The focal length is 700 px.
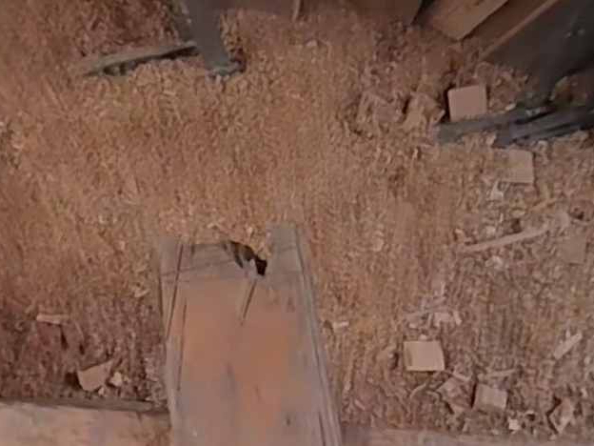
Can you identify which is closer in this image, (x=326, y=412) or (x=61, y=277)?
(x=326, y=412)

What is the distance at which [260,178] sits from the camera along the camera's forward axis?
2.816 feet

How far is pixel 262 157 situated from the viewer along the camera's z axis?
857mm

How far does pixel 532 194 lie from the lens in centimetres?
89.0

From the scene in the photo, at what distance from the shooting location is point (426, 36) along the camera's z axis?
89.7 centimetres

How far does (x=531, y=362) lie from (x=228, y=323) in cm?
44.5

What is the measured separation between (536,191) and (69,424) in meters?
0.619

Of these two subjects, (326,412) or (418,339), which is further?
(418,339)

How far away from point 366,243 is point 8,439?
0.457 m

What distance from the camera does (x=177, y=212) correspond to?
2.806 feet

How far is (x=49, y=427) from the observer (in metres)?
0.575

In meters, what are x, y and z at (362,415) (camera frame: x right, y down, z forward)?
(0.074, 0.219, 0.799)

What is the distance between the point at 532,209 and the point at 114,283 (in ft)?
1.722

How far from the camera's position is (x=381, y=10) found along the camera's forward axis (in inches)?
33.87

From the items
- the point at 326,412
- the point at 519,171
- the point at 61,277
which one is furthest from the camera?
the point at 519,171

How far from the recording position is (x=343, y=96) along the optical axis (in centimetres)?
85.4

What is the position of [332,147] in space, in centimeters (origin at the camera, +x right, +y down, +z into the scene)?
(4.3, -9.2, 85.2)

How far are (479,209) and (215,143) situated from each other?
342 millimetres

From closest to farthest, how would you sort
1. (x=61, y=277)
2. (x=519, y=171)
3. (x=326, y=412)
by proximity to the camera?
1. (x=326, y=412)
2. (x=61, y=277)
3. (x=519, y=171)

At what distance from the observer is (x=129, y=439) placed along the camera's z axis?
576 mm

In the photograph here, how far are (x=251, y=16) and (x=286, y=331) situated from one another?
431mm

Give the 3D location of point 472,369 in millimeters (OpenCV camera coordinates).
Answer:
(208, 173, 829)
